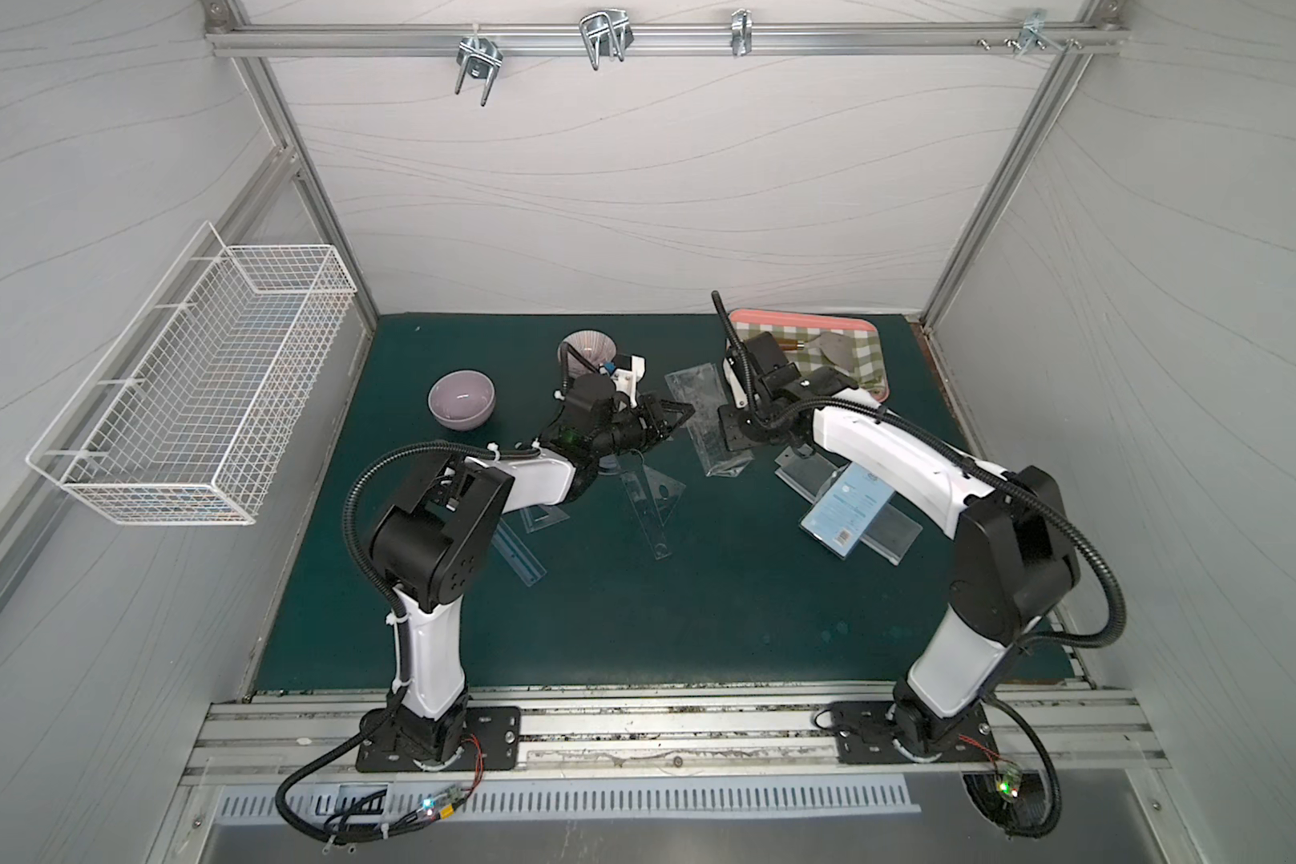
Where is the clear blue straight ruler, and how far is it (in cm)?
(518, 557), 90.7 cm
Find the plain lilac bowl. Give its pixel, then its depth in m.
(458, 399), 1.065 m
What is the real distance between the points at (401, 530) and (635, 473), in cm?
52.8
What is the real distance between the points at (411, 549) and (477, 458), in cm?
10.2
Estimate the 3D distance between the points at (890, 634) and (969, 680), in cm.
27.2
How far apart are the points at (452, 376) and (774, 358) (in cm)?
60.5
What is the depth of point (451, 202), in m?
1.058
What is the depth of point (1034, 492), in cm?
48.2
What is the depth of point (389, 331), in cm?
122.6
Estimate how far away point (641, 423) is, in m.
0.836
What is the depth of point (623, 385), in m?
0.884
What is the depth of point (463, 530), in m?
0.514
